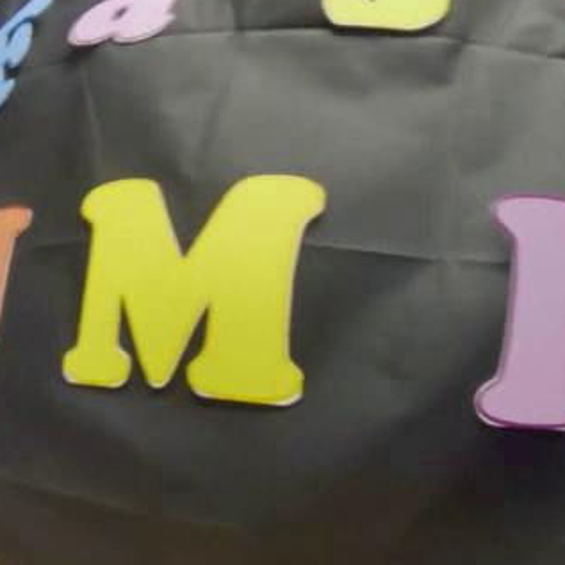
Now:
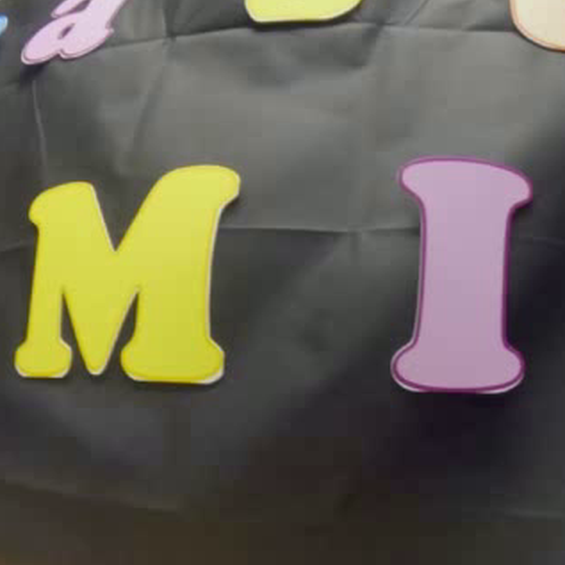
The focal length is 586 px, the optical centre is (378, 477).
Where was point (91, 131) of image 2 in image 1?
[151, 124]
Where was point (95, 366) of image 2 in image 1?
[156, 378]
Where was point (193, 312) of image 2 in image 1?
[271, 331]
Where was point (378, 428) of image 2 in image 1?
[451, 458]
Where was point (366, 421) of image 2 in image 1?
[440, 450]
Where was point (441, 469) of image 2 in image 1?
[504, 499]
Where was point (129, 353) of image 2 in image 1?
[196, 368]
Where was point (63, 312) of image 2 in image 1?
[121, 318]
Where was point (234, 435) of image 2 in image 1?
[303, 458]
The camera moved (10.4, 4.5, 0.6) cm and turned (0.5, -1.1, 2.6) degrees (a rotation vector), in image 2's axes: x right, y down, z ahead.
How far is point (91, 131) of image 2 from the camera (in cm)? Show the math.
In image 1: (151, 124)
Lens distortion: too large to triangulate
Estimated depth ≈ 65.5 cm
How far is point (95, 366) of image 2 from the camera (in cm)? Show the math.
In image 1: (156, 378)
Lens distortion: too large to triangulate
Estimated depth ≈ 73.7 cm
